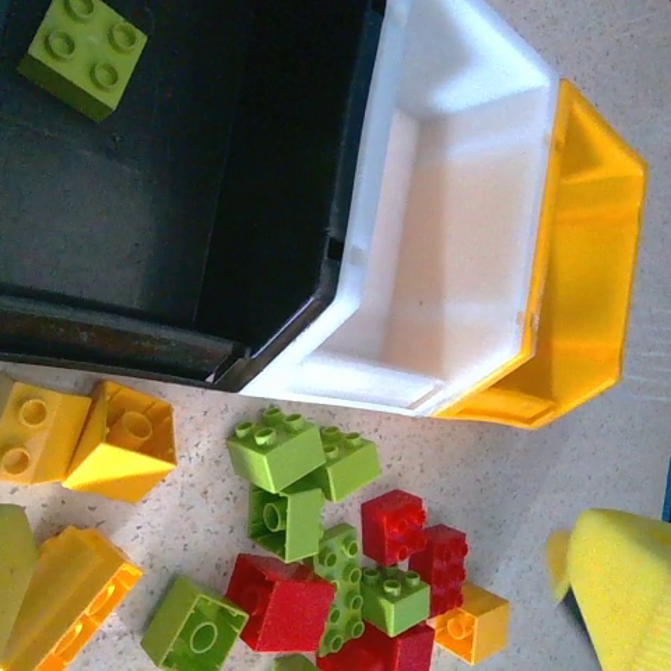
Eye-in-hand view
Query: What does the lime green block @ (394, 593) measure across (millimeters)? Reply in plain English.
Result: The true width of the lime green block @ (394, 593) is 38 mm.
